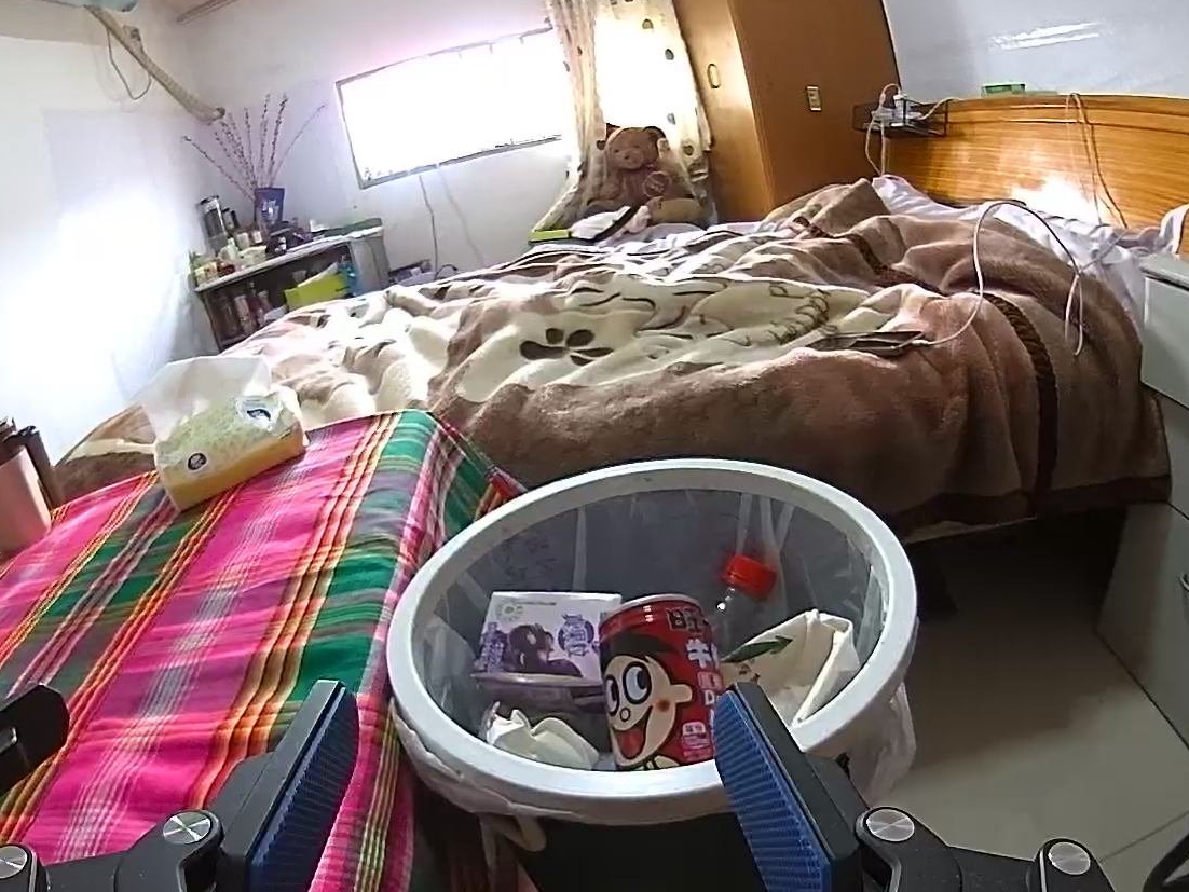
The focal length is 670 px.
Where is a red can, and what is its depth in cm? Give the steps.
Location: (655, 643)
Endpoints: (605, 689), (719, 674)
Apparent size = √((719 − 605)² + (689 − 674)²) = 115 px
Physical size ≈ 4.6 cm
Depth = focal length × physical size / apparent size = 670 × 4.6 / 115 = 26.8 cm
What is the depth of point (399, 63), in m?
2.267
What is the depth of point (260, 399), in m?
0.561
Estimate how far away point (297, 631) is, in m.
0.322
